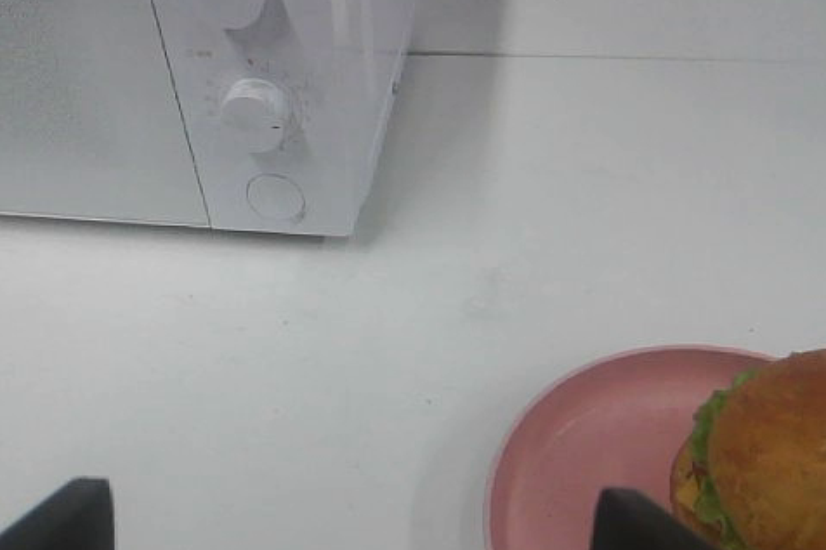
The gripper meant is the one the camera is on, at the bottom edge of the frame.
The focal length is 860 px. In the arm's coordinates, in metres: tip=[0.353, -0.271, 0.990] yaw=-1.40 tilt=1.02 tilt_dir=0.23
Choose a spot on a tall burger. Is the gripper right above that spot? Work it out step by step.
Tall burger: pixel (811, 481)
Going straight down, the gripper lands: below the picture
Error right in the picture ≈ 0.146 m
Error up in the picture ≈ 0.091 m
Picture right, in the arm's axes = (cos(yaw), sin(yaw)) = (cos(-1.40), sin(-1.40)) = (0.170, -0.985)
Picture up, in the arm's axes = (-sin(yaw), cos(yaw)) = (0.985, 0.170)
Move = error right × picture right + error up × picture up = 0.146 × (0.170, -0.985) + 0.091 × (0.985, 0.170) = (0.114, -0.128) m
Target = tip + move = (0.353, -0.271) + (0.114, -0.128) = (0.467, -0.399) m
Length of the move = √(0.114² + (-0.128)²) = 0.171 m
Lined up (within 0.02 m)? 0.171 ≥ 0.02, so no
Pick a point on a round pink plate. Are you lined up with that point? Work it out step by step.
Round pink plate: pixel (570, 455)
Going straight down, the gripper lands: below the picture
Error right in the picture ≈ 0.082 m
Error up in the picture ≈ 0.153 m
Picture right, in the arm's axes = (cos(yaw), sin(yaw)) = (cos(-1.40), sin(-1.40)) = (0.170, -0.985)
Picture up, in the arm's axes = (-sin(yaw), cos(yaw)) = (0.985, 0.170)
Move = error right × picture right + error up × picture up = 0.082 × (0.170, -0.985) + 0.153 × (0.985, 0.170) = (0.165, -0.055) m
Target = tip + move = (0.353, -0.271) + (0.165, -0.055) = (0.518, -0.326) m
Length of the move = √(0.165² + (-0.055)²) = 0.174 m
Lined up (within 0.02 m)? 0.174 ≥ 0.02, so no
